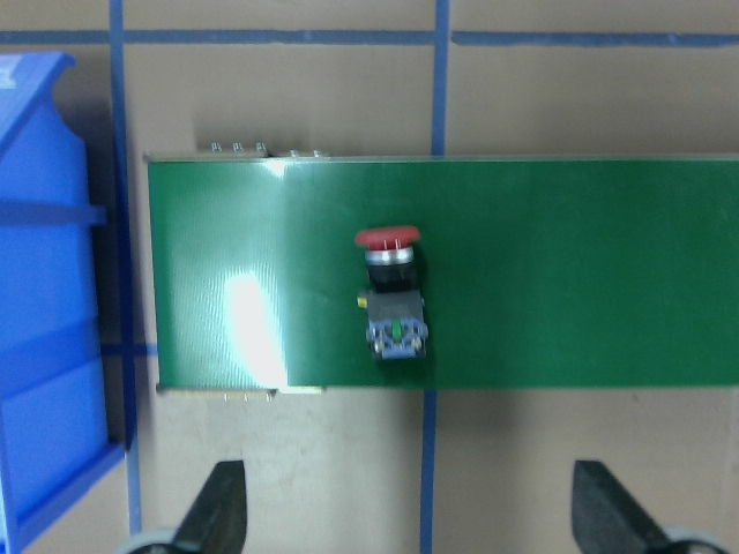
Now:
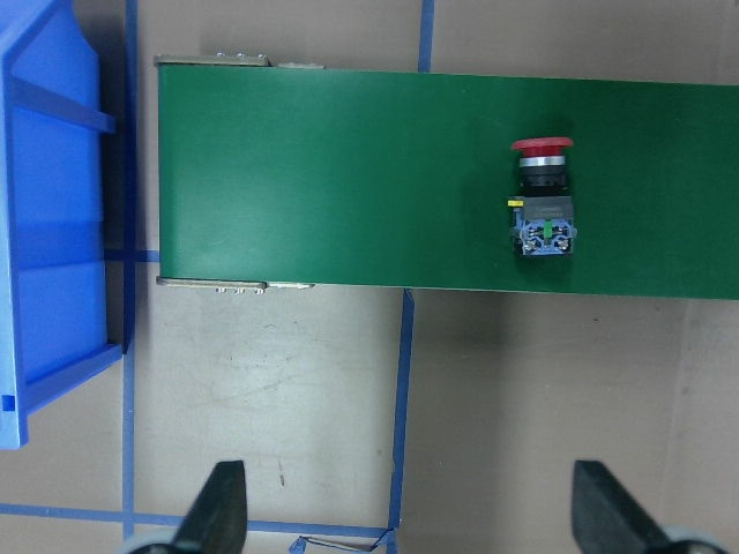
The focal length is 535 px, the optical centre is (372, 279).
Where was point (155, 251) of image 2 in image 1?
[154, 345]
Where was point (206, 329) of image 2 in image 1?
[213, 424]
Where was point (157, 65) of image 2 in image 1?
[146, 163]
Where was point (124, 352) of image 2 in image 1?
[126, 450]
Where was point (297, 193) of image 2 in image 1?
[303, 291]
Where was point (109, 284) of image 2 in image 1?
[108, 380]
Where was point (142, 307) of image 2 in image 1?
[144, 403]
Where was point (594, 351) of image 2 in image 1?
[633, 431]
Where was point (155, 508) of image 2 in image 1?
out of view
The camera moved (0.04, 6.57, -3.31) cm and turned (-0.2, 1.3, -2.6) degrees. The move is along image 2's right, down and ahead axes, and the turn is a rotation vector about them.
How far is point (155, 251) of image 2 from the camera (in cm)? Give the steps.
Same point in image 1: (154, 345)
Lens distortion: small
With the camera's turn undone = (154, 345) rotated by (0.2, -1.3, 2.6) degrees = (137, 333)
Disparity in y = 333 - 251 = 82 px
Pixels from centre = 333 - 279 = 54 px
Depth = (focal length × move down - pixels from centre × move ahead) / disparity = (535 × 6.57 - 54 × (-3.31)) / 82 = (3514.95 - (-178.74)) / 82 = 3693.69 / 82 = 45.0 cm
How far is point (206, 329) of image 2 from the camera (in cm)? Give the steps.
Same point in image 1: (213, 424)
Lens distortion: small
With the camera's turn undone = (213, 424) rotated by (0.2, -1.3, 2.6) degrees = (193, 415)
Disparity in y = 415 - 329 = 86 px
Pixels from centre = 415 - 279 = 136 px
Depth = (focal length × move down - pixels from centre × move ahead) / disparity = (535 × 6.57 - 136 × (-3.31)) / 86 = (3514.95 - (-450.16)) / 86 = 3965.11 / 86 = 46.1 cm
